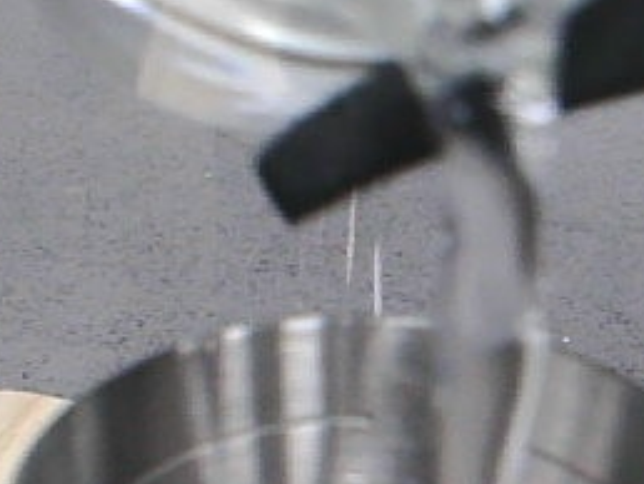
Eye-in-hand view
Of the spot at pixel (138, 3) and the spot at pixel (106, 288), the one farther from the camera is the spot at pixel (106, 288).
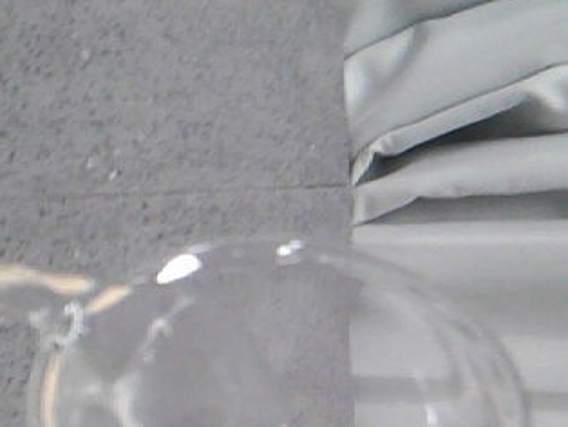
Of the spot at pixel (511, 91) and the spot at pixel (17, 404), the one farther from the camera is the spot at pixel (511, 91).
